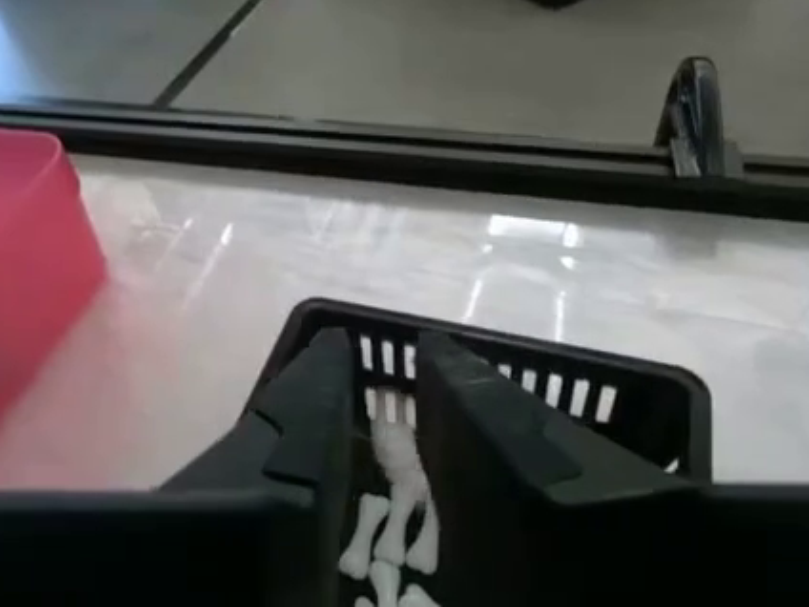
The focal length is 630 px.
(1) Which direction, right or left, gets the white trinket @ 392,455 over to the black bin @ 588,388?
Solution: right
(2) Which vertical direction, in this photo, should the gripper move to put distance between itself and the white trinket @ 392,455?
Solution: up
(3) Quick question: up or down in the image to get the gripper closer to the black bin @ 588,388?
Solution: down
